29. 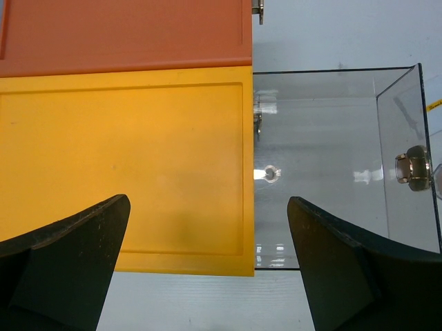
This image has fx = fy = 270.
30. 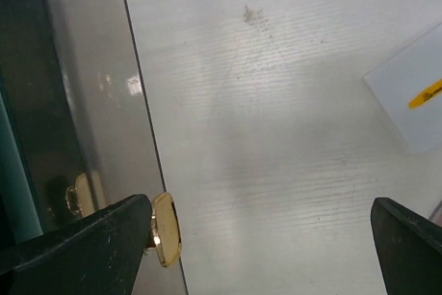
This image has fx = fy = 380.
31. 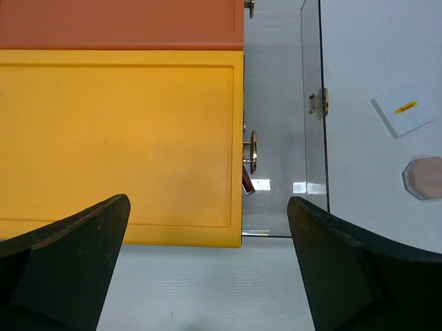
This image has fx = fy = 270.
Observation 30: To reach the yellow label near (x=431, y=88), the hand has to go right.
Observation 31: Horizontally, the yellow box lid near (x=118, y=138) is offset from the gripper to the left.
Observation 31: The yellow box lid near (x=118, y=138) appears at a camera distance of 222 mm.
